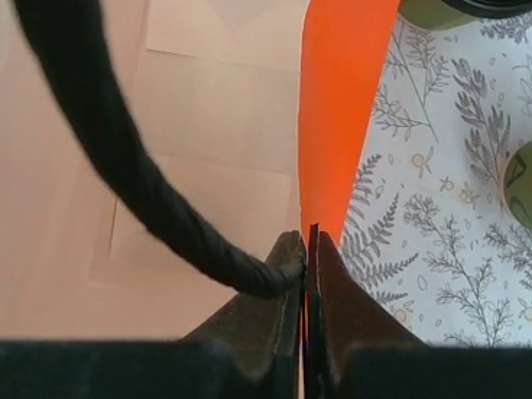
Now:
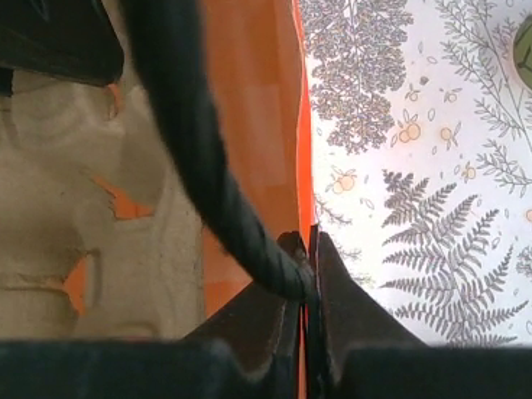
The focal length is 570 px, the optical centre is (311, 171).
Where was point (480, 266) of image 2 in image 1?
[363, 217]
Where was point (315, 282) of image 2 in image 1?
on the gripper
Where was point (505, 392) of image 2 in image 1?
on the gripper
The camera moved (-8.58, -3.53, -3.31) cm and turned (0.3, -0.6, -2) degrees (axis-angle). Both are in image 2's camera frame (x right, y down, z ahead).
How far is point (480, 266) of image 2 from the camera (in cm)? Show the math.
In image 1: (363, 217)
Lens distortion: small
With the camera's turn undone = (363, 217) rotated by (-0.3, 0.6, 2) degrees = (367, 222)
Disparity in x = 367 - 480 = -113 px
Pixels from centre = 367 - 311 = 56 px
Depth = (focal length × move right - pixels from centre × move ahead) / disparity = (570 × (-8.58) - 56 × (-3.31)) / (-113) = (-4890.6 - (-185.36)) / (-113) = -4705.24 / (-113) = 41.6 cm
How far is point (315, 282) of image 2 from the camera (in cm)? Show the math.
In image 1: it moves with the camera, so can't triangulate
Depth ≈ 10.6 cm
